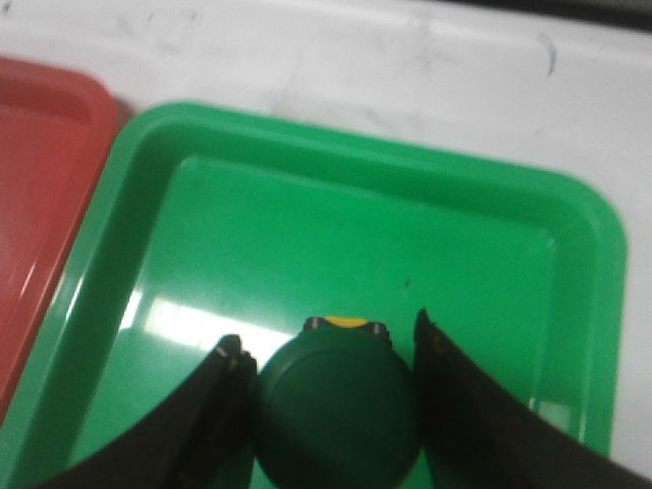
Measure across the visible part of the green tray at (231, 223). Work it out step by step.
True size: about 26.6 cm
Opposite edges: (55, 298), (624, 264)
Size in the image = sqrt((624 - 55)^2 + (298 - 264)^2) = 570 px
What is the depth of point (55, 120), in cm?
30.2
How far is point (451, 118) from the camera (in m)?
0.287
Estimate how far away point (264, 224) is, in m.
0.277
